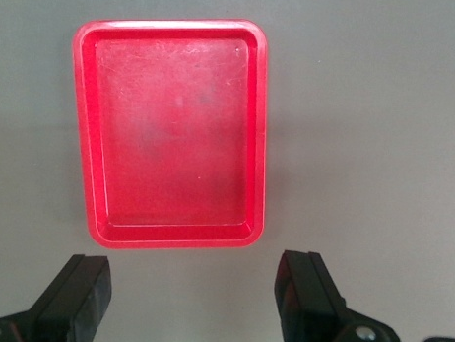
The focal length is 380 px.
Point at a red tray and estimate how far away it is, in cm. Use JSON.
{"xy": [168, 34], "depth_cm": 52.8}
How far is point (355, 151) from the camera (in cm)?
58.2
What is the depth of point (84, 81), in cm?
52.6
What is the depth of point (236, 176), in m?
0.585
